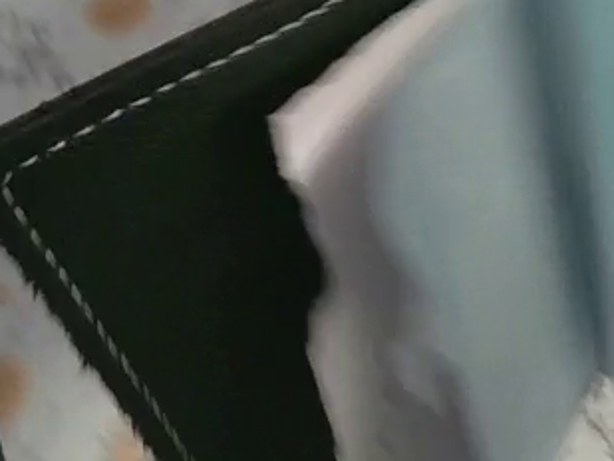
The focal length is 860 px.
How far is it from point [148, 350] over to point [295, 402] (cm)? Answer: 2.7 centimetres.
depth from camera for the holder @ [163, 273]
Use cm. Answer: 10.6 centimetres.
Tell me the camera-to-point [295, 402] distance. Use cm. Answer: 12.8 centimetres.
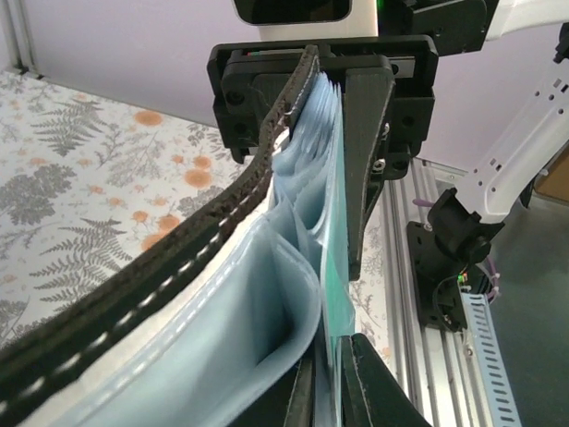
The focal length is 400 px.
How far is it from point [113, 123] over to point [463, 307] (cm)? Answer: 63.2 centimetres.
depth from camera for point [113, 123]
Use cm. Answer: 69.7 centimetres.
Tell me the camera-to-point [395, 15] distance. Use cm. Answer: 22.8 centimetres.
